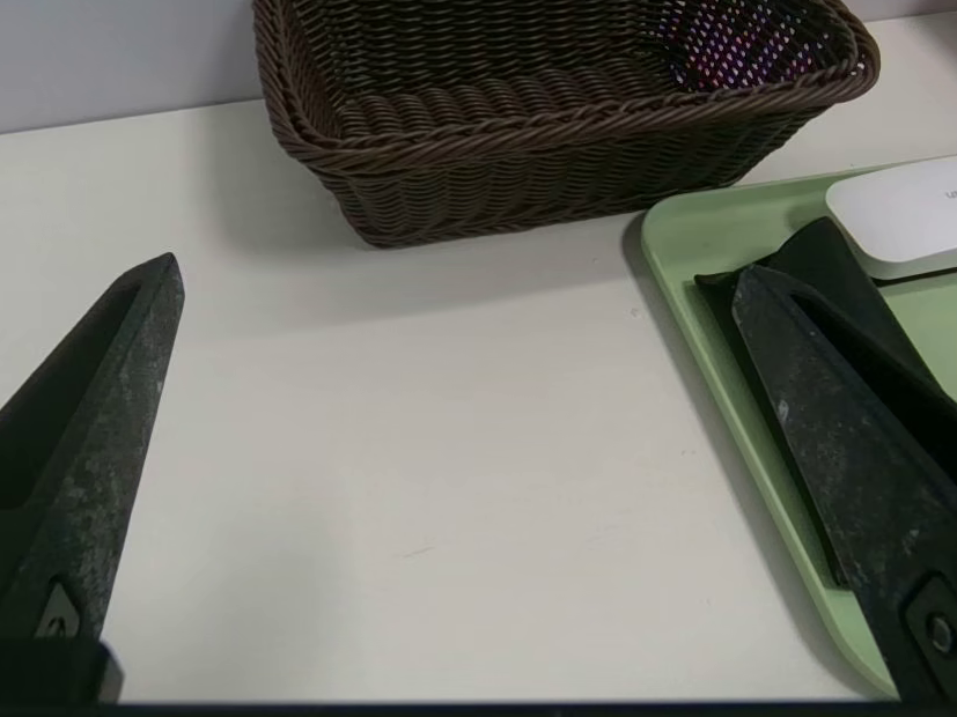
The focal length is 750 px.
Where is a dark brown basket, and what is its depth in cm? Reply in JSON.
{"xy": [542, 67], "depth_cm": 50.8}
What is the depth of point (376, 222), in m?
0.40
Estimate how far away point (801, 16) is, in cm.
39.5
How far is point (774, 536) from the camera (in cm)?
30.9
